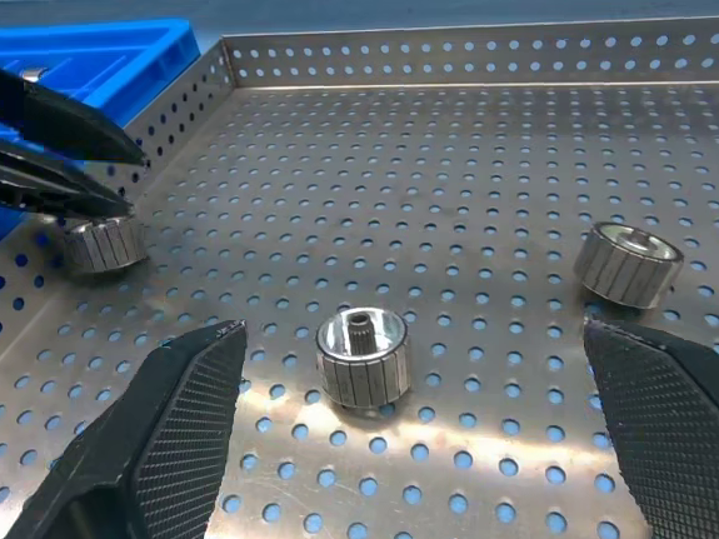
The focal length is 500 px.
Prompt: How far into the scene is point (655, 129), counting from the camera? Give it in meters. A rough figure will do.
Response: I'd estimate 0.32 m.

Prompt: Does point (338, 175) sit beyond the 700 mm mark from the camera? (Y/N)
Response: N

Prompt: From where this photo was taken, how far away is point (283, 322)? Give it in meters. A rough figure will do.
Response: Looks like 0.24 m.

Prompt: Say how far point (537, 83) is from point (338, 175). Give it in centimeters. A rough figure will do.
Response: I'd say 18 cm.

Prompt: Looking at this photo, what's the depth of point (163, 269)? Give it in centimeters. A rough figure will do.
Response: Somewhere near 27 cm.

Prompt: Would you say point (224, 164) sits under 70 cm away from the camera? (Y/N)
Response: Y

